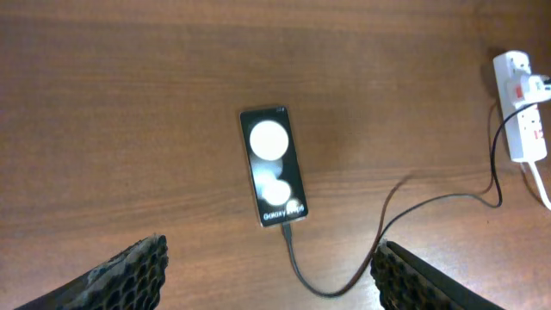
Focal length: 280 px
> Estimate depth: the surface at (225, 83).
Depth: 0.406 m.
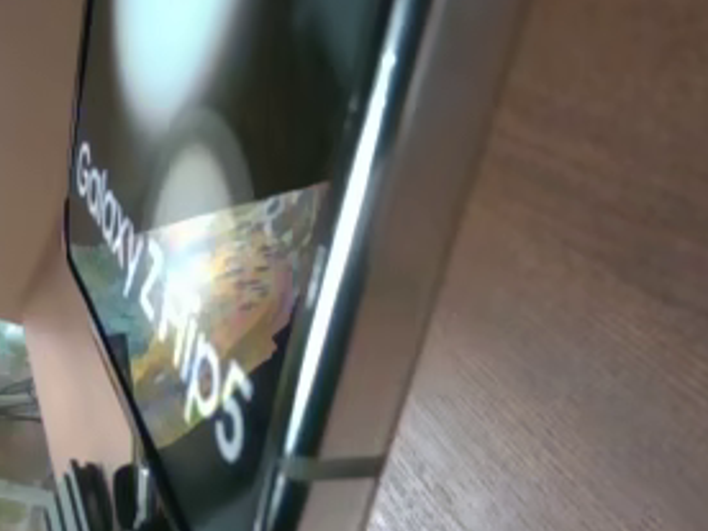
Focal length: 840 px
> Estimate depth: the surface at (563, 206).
Depth: 0.342 m.
